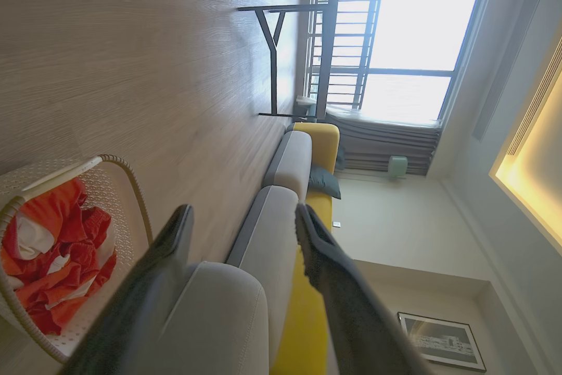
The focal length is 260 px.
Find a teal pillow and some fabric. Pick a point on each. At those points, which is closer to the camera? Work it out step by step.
Teal pillow: at (324, 184), depth ≈ 281.9 cm
Fabric: at (287, 173), depth ≈ 210.5 cm
Comparison: 210.5 < 281.9
Closer: fabric
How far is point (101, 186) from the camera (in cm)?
45.6
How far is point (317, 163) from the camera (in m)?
3.07
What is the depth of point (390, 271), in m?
2.40
